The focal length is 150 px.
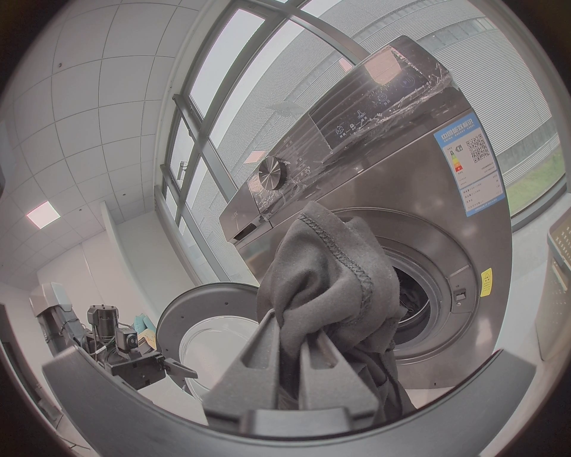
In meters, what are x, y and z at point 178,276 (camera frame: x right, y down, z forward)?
(-2.574, 1.171, 3.164)

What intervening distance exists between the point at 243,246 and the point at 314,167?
0.308m

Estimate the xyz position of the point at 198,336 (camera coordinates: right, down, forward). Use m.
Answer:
(-0.225, 0.280, 0.315)

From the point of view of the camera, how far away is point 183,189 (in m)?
2.265

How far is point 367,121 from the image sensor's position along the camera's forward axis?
0.486 feet

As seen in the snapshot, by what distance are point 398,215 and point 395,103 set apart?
0.140m

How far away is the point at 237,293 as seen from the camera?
0.365m

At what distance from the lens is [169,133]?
1.952m

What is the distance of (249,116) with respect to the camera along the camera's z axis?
1.102 meters

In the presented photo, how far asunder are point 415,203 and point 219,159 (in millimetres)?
1748

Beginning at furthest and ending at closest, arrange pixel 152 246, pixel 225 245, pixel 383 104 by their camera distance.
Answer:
pixel 152 246, pixel 225 245, pixel 383 104

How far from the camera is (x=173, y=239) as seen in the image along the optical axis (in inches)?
117.31

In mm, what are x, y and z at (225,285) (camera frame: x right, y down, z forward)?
(-158, 151, 374)

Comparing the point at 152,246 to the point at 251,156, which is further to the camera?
the point at 152,246

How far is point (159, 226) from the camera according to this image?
10.728 feet

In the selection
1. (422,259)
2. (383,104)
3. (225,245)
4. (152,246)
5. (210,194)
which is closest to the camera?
(383,104)

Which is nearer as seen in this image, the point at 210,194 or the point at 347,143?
the point at 347,143

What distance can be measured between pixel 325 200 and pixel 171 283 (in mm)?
4153

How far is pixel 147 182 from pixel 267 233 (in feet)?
12.186

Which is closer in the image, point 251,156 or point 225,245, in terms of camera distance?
point 251,156

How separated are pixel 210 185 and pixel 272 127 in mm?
1087

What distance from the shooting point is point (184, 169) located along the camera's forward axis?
195.5 centimetres

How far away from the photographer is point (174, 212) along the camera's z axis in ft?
9.480
